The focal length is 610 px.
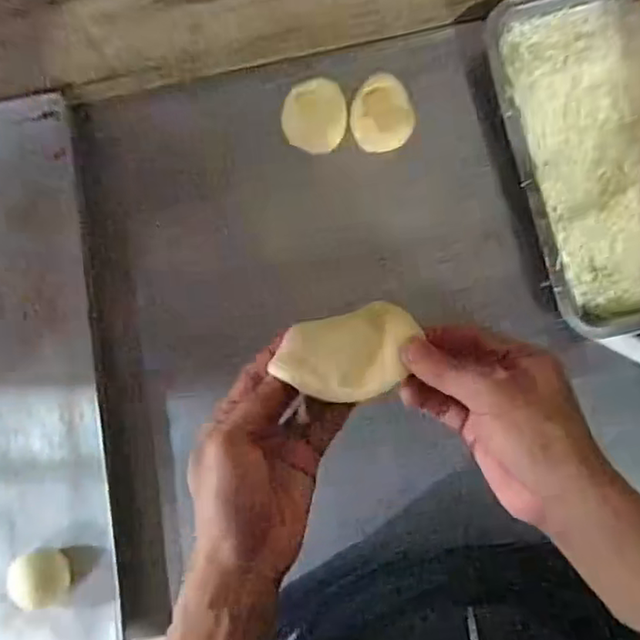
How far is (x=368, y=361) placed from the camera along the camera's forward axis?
377 mm

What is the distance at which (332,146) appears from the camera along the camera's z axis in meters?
0.641

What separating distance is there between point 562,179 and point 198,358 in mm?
415

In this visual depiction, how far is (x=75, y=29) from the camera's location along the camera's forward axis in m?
0.568

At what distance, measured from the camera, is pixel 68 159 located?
63.9 centimetres

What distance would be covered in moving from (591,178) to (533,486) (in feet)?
1.228

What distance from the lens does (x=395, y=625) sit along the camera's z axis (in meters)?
0.393

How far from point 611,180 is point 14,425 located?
2.106 feet

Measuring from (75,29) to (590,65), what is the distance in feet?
1.629

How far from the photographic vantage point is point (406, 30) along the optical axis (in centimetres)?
69.7

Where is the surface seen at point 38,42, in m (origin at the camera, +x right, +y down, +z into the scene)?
(-0.271, -0.268, 0.587)

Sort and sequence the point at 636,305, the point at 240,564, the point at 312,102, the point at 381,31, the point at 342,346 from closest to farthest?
the point at 240,564
the point at 342,346
the point at 636,305
the point at 312,102
the point at 381,31

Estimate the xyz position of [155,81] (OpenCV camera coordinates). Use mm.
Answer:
(-184, -266, 679)

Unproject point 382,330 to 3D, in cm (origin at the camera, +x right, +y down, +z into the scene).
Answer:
(3.9, 0.6, 37.5)

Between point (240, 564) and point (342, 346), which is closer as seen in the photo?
point (240, 564)

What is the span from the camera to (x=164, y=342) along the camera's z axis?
0.649 meters

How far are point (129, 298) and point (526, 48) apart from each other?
48.0cm

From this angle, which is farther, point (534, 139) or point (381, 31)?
point (381, 31)

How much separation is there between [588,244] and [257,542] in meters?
0.432

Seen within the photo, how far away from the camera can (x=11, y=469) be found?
0.616 meters

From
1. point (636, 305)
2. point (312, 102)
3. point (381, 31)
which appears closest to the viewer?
point (636, 305)

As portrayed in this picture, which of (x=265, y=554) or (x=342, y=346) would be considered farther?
(x=342, y=346)

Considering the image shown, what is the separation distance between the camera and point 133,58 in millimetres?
630
